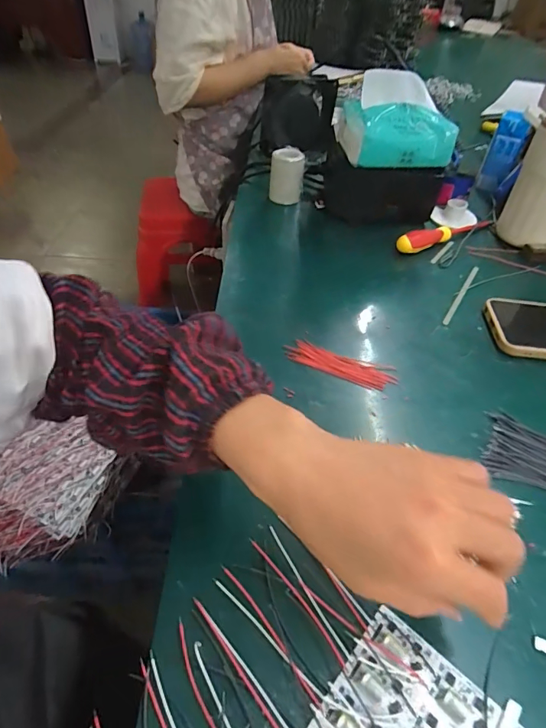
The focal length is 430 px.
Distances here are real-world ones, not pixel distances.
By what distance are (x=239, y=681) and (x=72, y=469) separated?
1.494 feet

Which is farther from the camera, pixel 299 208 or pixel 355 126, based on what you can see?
pixel 299 208

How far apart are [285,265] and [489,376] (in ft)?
0.819

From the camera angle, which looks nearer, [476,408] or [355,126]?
[476,408]

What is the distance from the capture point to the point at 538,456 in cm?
34.5

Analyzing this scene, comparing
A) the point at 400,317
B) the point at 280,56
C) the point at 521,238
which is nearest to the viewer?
the point at 400,317

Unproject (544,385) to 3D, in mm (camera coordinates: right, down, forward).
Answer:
(248, 17, 405)

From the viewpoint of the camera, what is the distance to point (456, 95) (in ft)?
3.692

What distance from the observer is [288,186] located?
1.873ft

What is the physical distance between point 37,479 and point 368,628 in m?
0.505

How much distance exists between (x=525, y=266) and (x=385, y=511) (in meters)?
0.463

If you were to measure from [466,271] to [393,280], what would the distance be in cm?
9.9

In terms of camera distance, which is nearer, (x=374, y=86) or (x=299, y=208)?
(x=374, y=86)

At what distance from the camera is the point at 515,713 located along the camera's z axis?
23.6 cm

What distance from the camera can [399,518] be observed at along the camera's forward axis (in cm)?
19.7

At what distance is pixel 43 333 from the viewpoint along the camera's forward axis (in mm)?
259

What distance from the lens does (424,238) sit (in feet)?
1.767

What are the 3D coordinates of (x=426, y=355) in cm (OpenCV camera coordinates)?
(14.9, -1.0, 42.3)

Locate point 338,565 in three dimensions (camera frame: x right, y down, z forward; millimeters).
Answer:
(31, 95, 214)

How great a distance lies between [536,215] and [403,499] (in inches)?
19.15

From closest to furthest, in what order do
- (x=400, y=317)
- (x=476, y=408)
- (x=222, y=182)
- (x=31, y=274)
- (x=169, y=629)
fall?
(x=169, y=629) < (x=31, y=274) < (x=476, y=408) < (x=400, y=317) < (x=222, y=182)

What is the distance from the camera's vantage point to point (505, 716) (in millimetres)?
235

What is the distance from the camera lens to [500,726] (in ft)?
0.762
